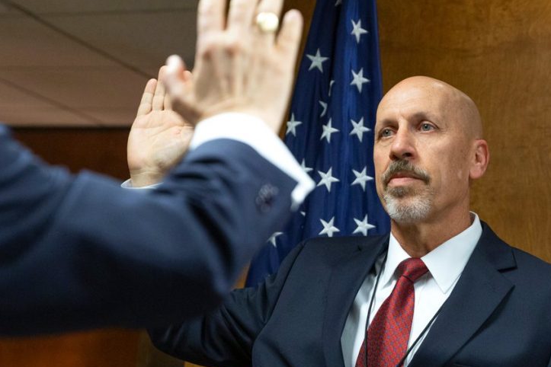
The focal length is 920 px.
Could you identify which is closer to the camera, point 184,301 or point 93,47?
point 184,301

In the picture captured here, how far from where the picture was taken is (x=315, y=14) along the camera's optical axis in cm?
276

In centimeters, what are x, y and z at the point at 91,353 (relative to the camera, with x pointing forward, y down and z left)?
(630, 116, 125)

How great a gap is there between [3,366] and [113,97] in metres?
2.15

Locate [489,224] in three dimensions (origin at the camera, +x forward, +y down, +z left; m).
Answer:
(2.83, 0.13, -0.66)

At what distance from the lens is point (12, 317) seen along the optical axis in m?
0.72

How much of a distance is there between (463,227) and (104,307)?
1546mm

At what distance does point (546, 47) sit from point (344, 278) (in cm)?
124

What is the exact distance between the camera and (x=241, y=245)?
77 cm

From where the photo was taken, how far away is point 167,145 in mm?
1582

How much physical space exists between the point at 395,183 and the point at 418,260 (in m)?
0.21

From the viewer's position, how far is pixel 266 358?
6.45 ft

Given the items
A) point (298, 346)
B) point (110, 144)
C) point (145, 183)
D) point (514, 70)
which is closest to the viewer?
point (145, 183)

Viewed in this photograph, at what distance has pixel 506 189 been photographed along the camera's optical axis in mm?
2817

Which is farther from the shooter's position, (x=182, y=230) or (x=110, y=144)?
(x=110, y=144)

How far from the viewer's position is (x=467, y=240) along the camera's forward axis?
2.11 m

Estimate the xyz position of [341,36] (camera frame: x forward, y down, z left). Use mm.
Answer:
(2684, -425, -190)

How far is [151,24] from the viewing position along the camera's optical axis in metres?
4.47

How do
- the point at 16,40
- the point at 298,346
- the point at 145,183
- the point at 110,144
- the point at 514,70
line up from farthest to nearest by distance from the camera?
1. the point at 110,144
2. the point at 16,40
3. the point at 514,70
4. the point at 298,346
5. the point at 145,183

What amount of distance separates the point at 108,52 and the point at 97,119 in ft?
5.13

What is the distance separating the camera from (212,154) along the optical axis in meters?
0.81

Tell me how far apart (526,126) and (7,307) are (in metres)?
2.36

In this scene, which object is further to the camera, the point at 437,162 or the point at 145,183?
the point at 437,162
